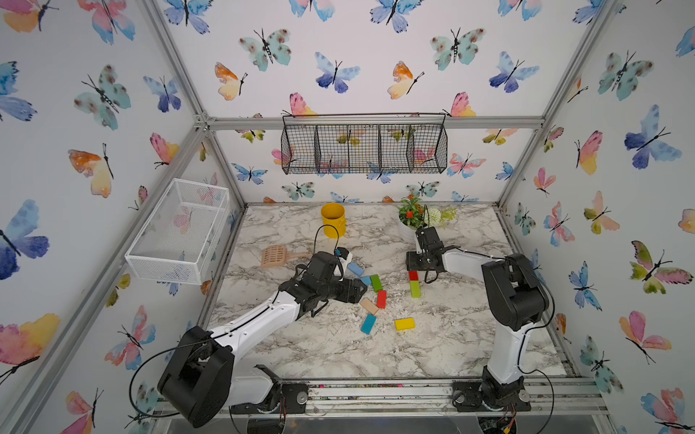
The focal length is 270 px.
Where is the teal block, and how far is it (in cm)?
(368, 324), 89.0 cm
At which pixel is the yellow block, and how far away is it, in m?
(401, 324), 0.883 m
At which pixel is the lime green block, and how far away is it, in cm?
(415, 284), 97.6 cm
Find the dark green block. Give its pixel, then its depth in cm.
(377, 286), 97.6 cm
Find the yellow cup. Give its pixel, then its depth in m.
(334, 217), 1.040 m
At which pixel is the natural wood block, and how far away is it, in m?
(370, 307), 0.924 m
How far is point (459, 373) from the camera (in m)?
0.80
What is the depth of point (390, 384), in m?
0.78
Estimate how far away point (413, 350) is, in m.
0.84
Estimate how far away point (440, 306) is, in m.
0.93
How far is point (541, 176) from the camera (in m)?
1.01
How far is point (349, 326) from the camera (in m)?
0.89
